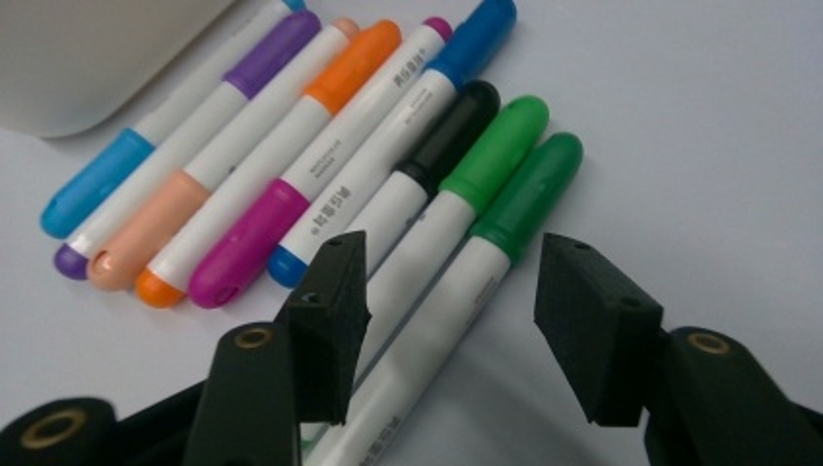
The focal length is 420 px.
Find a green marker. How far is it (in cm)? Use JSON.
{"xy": [472, 183], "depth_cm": 13.2}
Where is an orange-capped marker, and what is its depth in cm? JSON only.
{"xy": [334, 86], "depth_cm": 15.7}
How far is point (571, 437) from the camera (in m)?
0.113
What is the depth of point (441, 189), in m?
0.134
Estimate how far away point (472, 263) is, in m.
0.123
